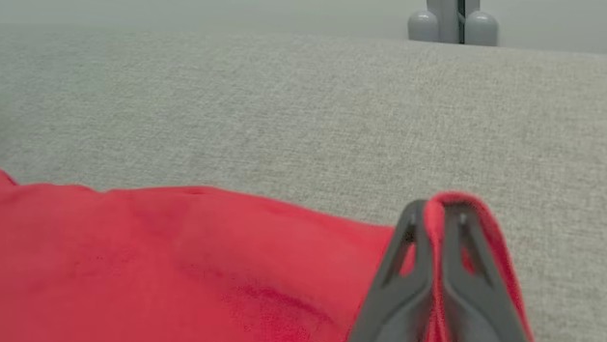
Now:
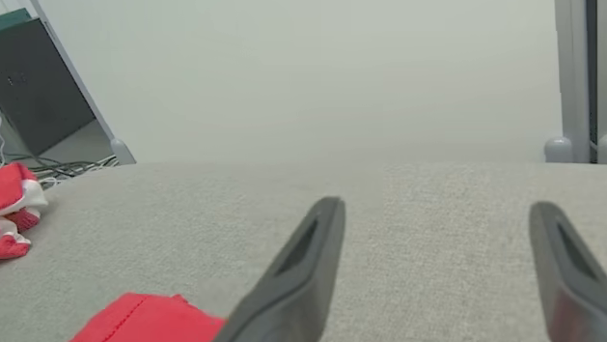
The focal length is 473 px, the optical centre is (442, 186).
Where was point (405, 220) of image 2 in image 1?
[139, 102]
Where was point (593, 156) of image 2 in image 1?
[461, 30]
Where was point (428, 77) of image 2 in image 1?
out of view
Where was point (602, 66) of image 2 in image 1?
out of view
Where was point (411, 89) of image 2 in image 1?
out of view
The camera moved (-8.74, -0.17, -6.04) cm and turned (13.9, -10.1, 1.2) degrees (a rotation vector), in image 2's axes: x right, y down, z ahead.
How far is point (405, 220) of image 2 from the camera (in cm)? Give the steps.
In image 1: (139, 102)
Lens distortion: small
Without the rotation = (139, 102) rotated by (-13.9, 10.1, -1.2) degrees = (248, 225)
Disparity in x = 248 - 405 = -157 px
Pixels from centre = 248 - 442 = -194 px
Depth = (focal length × move right - pixels from centre × move ahead) / disparity = (473 × (-8.74) - (-194) × (-6.04)) / (-157) = (-4134.02 - 1171.76) / (-157) = -5305.78 / (-157) = 33.8 cm
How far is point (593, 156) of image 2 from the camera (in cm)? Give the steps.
In image 1: (461, 30)
Lens distortion: small
Without the rotation = (461, 30) rotated by (-13.9, 10.1, -1.2) degrees = (541, 147)
Disparity in x = 541 - 593 = -52 px
Pixels from centre = 541 - 442 = 99 px
Depth = (focal length × move right - pixels from centre × move ahead) / disparity = (473 × (-8.74) - 99 × (-6.04)) / (-52) = (-4134.02 - (-597.96)) / (-52) = -3536.06 / (-52) = 68.0 cm
